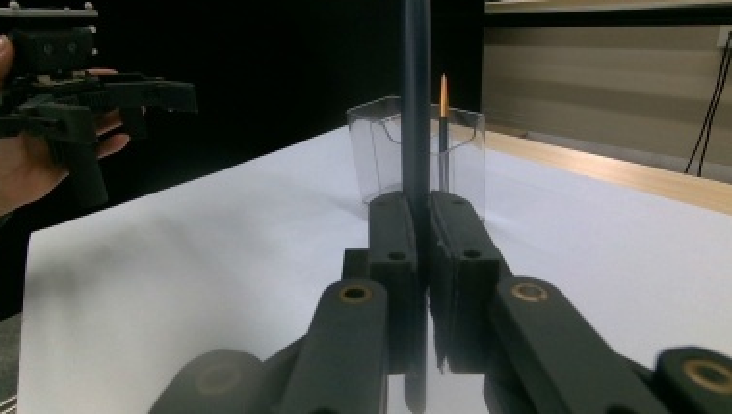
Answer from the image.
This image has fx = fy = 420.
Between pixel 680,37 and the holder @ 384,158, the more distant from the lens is pixel 680,37.
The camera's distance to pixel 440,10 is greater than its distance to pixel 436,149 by 852 mm.
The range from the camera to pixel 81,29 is 341 mm.
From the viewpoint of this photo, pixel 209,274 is 371 mm away.
